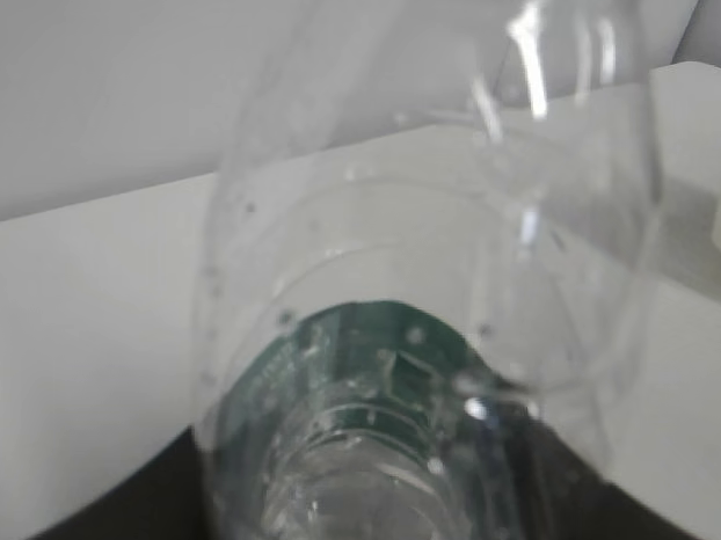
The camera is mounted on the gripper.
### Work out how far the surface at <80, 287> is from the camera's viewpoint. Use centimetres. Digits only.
22.3

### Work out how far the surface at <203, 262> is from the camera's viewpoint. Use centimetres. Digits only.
24.7

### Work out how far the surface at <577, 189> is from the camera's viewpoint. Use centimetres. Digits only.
37.1

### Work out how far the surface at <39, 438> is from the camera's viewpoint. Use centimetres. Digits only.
16.9

